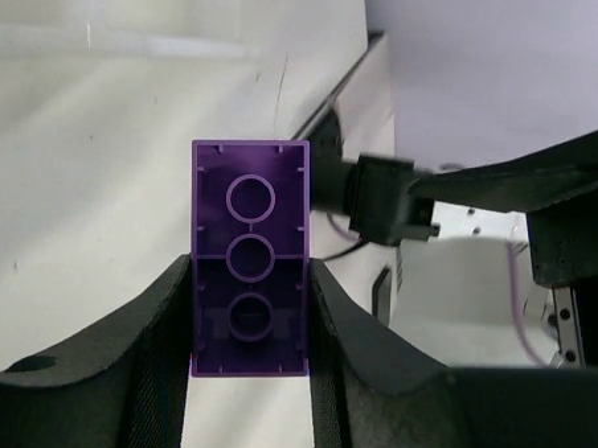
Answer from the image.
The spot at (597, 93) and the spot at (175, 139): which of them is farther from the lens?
spot at (597, 93)

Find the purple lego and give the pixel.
(249, 257)

